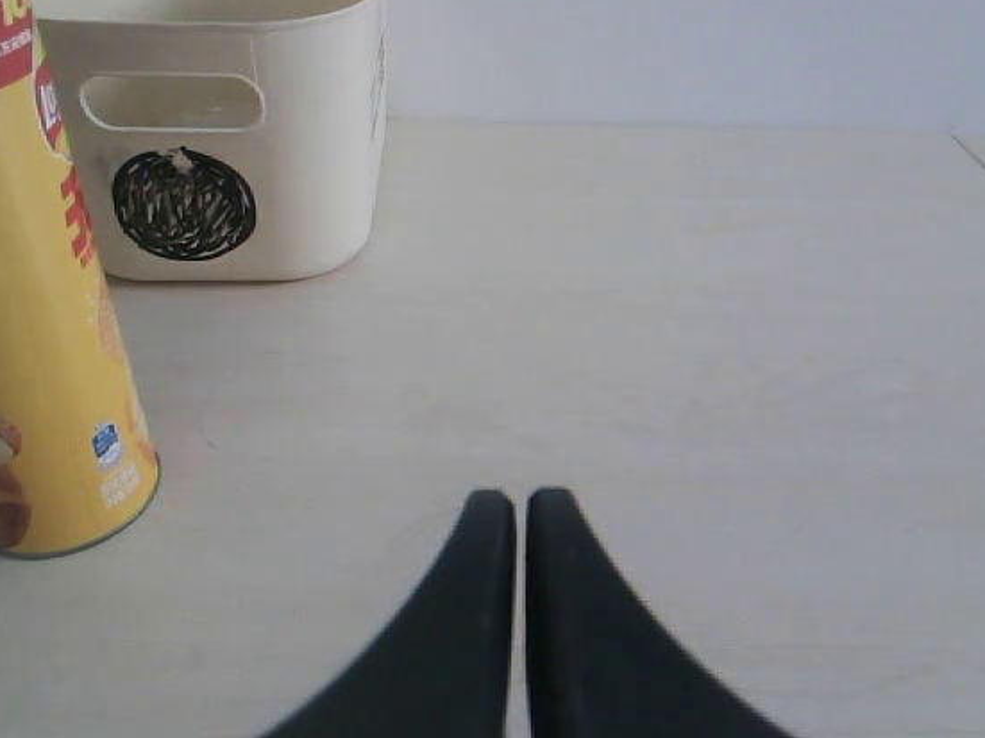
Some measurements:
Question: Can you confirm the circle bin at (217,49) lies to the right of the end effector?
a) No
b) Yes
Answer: a

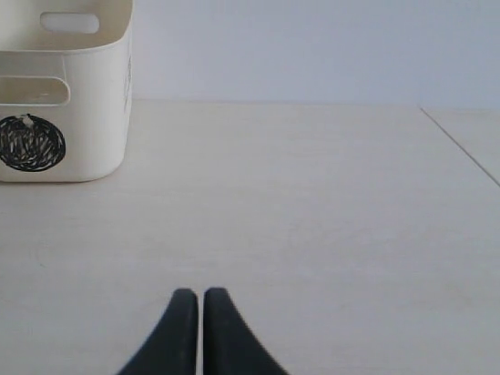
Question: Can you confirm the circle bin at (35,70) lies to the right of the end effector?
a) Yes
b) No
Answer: b

